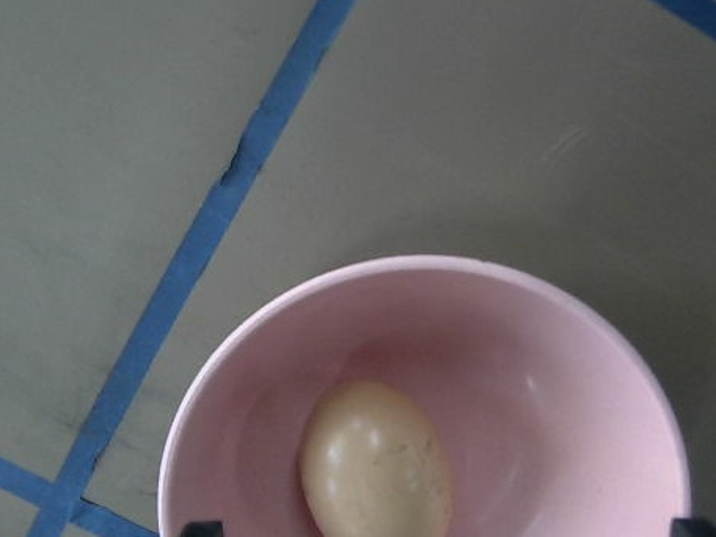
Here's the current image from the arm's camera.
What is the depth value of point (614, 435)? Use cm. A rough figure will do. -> Roughly 20 centimetres.
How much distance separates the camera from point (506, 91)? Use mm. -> That's 219 millimetres.
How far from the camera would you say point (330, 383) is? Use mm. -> About 226 millimetres from the camera.
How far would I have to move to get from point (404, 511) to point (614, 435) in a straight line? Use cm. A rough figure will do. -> The distance is about 6 centimetres.
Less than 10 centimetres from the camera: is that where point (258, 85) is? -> Nope.
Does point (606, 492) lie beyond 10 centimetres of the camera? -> Yep.
